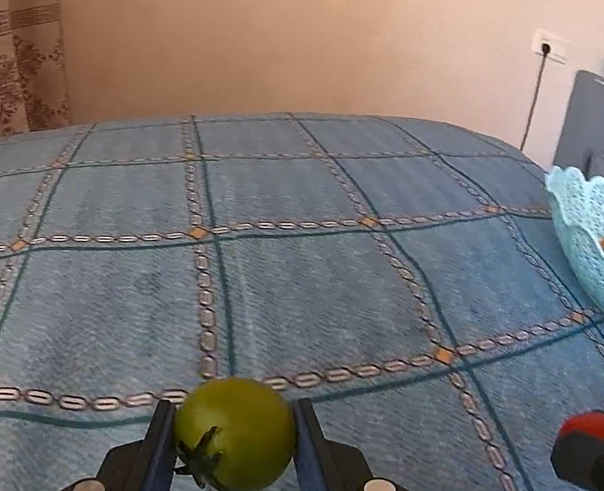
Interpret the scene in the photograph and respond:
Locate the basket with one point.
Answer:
(584,210)

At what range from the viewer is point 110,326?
0.196 meters

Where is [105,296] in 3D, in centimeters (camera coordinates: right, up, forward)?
(-10.9, -2.7, 21.3)

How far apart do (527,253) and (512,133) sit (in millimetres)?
1274

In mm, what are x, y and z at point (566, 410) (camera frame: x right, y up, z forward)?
(153, -83, 187)

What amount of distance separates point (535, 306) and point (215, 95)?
1027 mm

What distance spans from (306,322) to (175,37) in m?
1.012

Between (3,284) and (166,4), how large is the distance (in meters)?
0.981

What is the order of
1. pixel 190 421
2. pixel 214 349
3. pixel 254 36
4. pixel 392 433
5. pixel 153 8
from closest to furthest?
pixel 190 421
pixel 392 433
pixel 214 349
pixel 153 8
pixel 254 36

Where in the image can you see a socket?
(556, 48)

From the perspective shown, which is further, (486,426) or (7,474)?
(486,426)

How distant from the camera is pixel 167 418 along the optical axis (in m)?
0.100

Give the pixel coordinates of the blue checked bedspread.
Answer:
(117, 278)

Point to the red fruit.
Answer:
[594,425]

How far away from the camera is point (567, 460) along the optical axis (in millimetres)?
111

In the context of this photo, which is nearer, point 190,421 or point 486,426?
point 190,421

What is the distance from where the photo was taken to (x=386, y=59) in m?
1.128

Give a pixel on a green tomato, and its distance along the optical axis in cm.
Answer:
[235, 435], 9.5 cm

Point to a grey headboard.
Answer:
(598, 122)

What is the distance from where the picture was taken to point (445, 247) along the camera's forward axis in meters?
0.297

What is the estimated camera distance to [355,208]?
326mm

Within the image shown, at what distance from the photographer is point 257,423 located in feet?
0.325

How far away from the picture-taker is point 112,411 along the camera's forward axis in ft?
0.515
